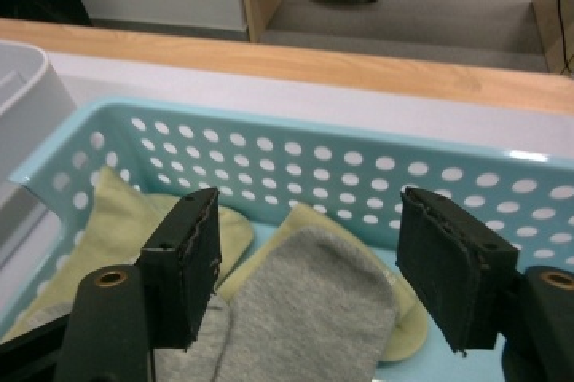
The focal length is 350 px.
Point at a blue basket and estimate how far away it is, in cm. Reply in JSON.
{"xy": [180, 148], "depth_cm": 20.0}
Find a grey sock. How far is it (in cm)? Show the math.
Position in the image: (311, 306)
Endpoints: (234, 298), (392, 327)
Apparent size = sqrt((392 - 234)**2 + (327 - 298)**2) = 161 px
Real size ~ 7.5 cm
Depth = focal length * real size / apparent size = 350 * 7.5 / 161 = 16.3 cm
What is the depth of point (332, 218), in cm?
20.7
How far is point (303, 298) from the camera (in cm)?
17.1
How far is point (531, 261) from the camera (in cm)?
18.5
